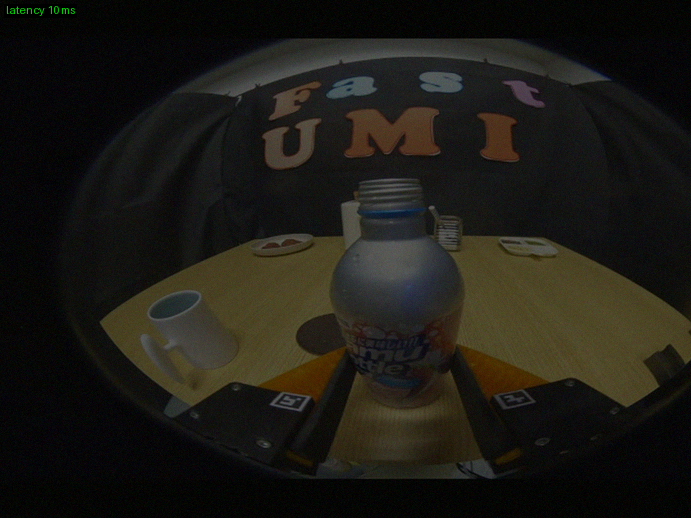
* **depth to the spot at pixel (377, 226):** 9 cm
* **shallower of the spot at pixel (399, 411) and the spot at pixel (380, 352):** the spot at pixel (380, 352)
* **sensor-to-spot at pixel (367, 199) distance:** 9 cm
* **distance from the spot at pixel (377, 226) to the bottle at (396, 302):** 4 cm
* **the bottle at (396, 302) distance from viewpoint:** 9 cm
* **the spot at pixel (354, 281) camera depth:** 10 cm
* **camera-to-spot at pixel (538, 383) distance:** 6 cm
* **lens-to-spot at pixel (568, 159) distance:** 53 cm
